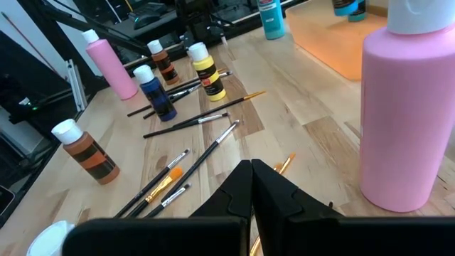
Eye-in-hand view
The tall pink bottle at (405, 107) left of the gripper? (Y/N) N
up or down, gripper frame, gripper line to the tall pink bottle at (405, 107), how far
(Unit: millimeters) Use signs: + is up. +22
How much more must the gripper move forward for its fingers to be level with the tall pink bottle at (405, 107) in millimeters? 29
